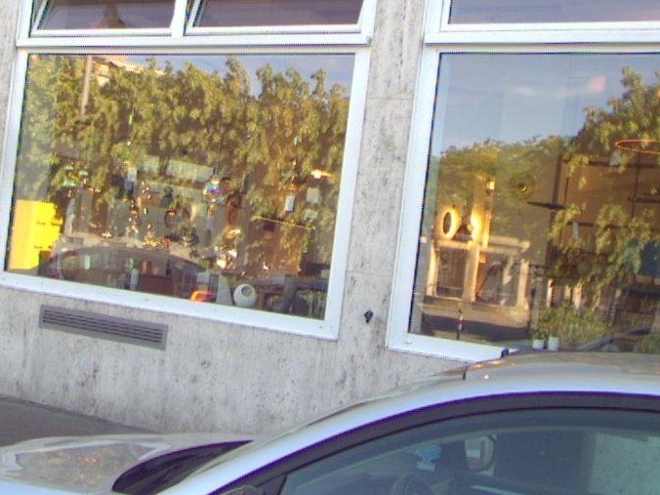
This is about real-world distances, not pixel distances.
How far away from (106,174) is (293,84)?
8.21m

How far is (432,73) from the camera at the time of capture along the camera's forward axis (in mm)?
6557

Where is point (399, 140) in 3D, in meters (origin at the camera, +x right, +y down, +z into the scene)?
(0.44, -0.69, 6.53)

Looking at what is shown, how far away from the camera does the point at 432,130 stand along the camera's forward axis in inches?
256

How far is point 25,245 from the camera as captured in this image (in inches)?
325

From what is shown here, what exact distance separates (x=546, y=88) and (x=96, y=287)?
6244 mm

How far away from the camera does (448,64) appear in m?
6.82

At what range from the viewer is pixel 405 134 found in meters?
6.53

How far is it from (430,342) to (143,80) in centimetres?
989

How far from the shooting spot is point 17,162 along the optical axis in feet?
26.0

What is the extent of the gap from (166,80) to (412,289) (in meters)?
9.54

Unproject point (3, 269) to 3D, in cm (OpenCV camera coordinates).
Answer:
(-279, 18, 797)

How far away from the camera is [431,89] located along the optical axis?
6531 millimetres

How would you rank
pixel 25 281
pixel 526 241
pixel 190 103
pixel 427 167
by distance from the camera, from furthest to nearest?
1. pixel 190 103
2. pixel 526 241
3. pixel 25 281
4. pixel 427 167

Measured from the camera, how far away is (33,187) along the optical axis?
826cm

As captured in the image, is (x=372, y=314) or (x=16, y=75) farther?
(x=16, y=75)

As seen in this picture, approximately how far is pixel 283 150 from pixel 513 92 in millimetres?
2905

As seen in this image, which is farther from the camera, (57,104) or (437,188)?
(57,104)

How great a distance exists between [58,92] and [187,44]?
1.86m

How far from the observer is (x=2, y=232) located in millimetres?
7983

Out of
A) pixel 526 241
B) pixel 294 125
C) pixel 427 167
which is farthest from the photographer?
pixel 294 125

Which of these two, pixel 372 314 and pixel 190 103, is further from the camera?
pixel 190 103

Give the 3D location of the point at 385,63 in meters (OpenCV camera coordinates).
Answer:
(0.35, -1.19, 6.63)
